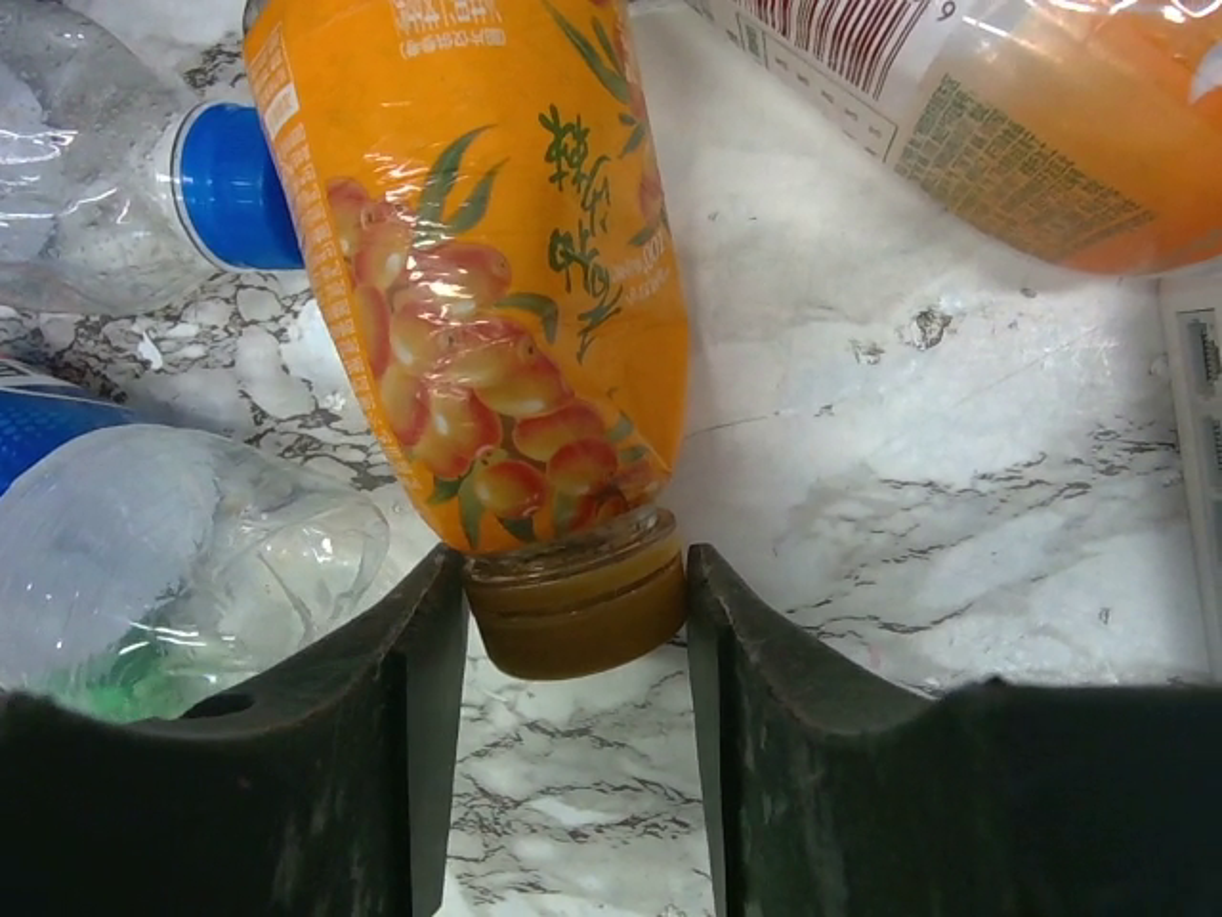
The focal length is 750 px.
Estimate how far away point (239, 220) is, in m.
0.135
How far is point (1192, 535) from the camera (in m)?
0.135
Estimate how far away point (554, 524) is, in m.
0.115
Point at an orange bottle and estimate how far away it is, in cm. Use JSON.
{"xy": [464, 142], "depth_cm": 9.7}
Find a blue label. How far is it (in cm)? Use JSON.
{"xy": [48, 411], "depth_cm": 15.3}
